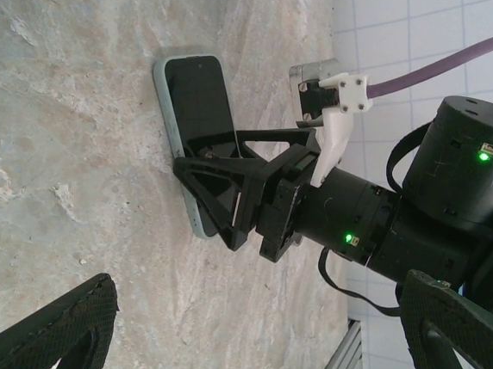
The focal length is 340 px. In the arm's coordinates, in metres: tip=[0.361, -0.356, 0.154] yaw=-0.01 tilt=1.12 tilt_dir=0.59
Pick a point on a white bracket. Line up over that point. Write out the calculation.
White bracket: at (352, 86)
Going straight down, the gripper lands at: (14, 249)
Gap right in the picture: about 0.106 m
Gap up in the picture: about 0.087 m
Picture right, in the arm's axes = (cos(yaw), sin(yaw)) = (cos(-0.01), sin(-0.01)) = (1.000, -0.010)
Picture up, in the arm's axes = (-sin(yaw), cos(yaw)) = (0.010, 1.000)
Move = gap right * picture right + gap up * picture up = 0.106 * (1.000, -0.010) + 0.087 * (0.010, 1.000) = (0.107, 0.086) m
Goal = tip + move = (0.361, -0.356) + (0.107, 0.086) = (0.468, -0.270) m
Distance to move = sqrt(0.107^2 + 0.086^2) = 0.137 m
Already lined up (within 0.02 m)? 0.137 >= 0.02, so no
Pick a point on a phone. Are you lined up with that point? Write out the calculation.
Phone: at (190, 86)
Going straight down, the gripper lands at: (14, 249)
Gap right in the picture: about 0.115 m
Gap up in the picture: about 0.112 m
Picture right, in the arm's axes = (cos(yaw), sin(yaw)) = (cos(-0.01), sin(-0.01)) = (1.000, -0.010)
Picture up, in the arm's axes = (-sin(yaw), cos(yaw)) = (0.010, 1.000)
Move = gap right * picture right + gap up * picture up = 0.115 * (1.000, -0.010) + 0.112 * (0.010, 1.000) = (0.116, 0.111) m
Goal = tip + move = (0.361, -0.356) + (0.116, 0.111) = (0.477, -0.245) m
Distance to move = sqrt(0.116^2 + 0.111^2) = 0.161 m
Lined up (within 0.02 m)? 0.161 >= 0.02, so no
